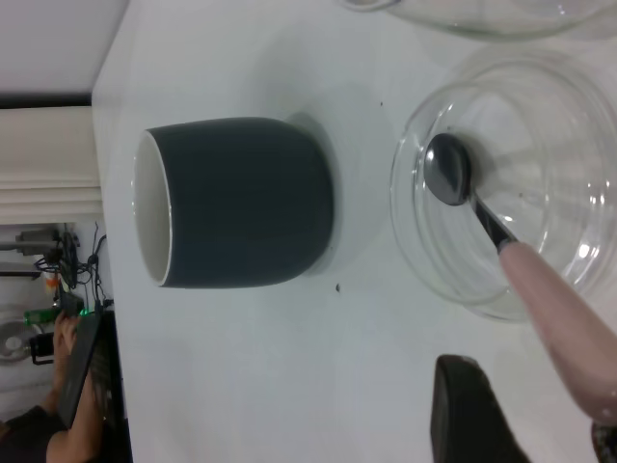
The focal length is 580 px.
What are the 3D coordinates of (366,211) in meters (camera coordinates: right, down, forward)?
(0.031, -0.012, 0.283)

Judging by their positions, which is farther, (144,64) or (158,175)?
(144,64)

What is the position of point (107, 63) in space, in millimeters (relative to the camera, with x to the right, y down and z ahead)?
(-254, -226, 768)

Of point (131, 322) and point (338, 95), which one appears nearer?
point (338, 95)

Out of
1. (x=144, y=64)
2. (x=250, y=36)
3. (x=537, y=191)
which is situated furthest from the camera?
(x=144, y=64)

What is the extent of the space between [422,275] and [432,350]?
0.032m

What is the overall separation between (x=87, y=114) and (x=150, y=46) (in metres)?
0.358

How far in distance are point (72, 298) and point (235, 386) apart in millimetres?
1542

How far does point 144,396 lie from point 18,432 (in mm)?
1406

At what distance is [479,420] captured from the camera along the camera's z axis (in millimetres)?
97

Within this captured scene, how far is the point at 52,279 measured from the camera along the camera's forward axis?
7.620ft

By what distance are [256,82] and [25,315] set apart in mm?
2182

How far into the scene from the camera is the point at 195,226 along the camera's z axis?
0.874 ft

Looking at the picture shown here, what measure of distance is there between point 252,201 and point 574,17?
0.154 metres

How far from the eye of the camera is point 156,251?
319 mm

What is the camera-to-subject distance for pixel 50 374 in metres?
2.678

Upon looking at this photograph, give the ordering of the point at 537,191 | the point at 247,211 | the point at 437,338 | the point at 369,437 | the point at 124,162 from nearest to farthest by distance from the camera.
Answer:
the point at 537,191, the point at 437,338, the point at 247,211, the point at 369,437, the point at 124,162

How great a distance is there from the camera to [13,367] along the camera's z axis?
8.648 ft

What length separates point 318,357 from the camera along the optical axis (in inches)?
13.46

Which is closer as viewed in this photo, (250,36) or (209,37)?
(250,36)

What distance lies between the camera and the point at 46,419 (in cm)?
199.3

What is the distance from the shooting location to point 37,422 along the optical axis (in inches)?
77.72

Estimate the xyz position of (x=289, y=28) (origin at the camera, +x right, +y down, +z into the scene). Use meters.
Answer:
(-0.008, -0.118, 0.332)
